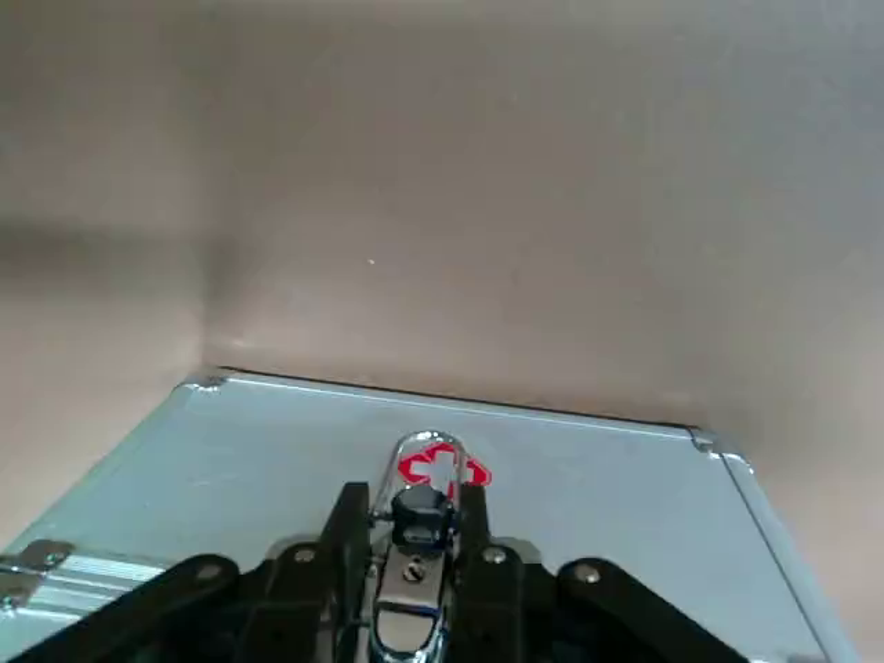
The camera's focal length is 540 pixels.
Q: Compute the depth of the silver clasp located at [415, 586] in camera coordinates.
[A] 6.8 centimeters
[B] 13.4 centimeters
A: [B] 13.4 centimeters
Q: From the gripper's perspective, how far above or below its aim is the silver clasp located at [415, 586]? Report lengths in cm.
A: Down 0.8 centimeters
